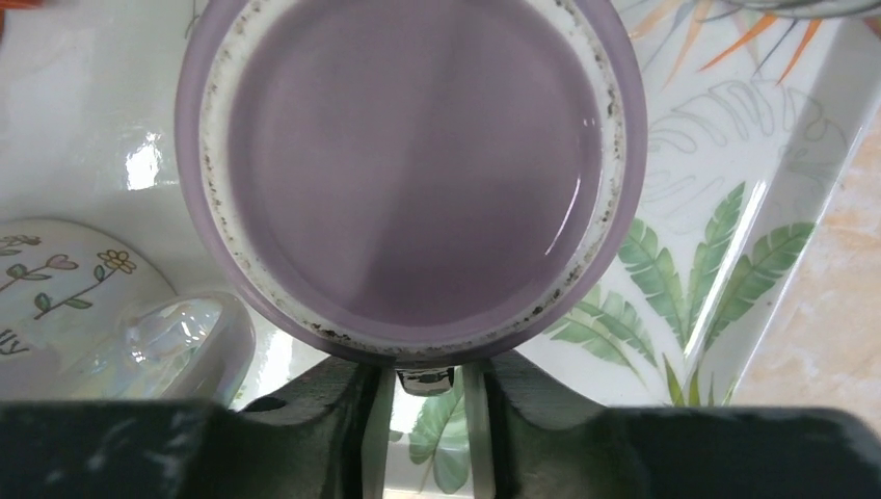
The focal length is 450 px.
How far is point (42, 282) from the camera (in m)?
0.129
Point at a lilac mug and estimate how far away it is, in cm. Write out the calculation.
Position in the image: (411, 134)
Edges: (186, 197), (637, 197)
Size in pixels = 637 - 186 = 451 px
Physical size ~ 8.1 cm
Distance from the camera = focal length * physical size / size in pixels = 450 * 8.1 / 451 = 8.1 cm
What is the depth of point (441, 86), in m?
0.075
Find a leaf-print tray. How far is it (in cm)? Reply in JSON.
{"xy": [763, 83], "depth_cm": 15.6}
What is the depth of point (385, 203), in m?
0.079
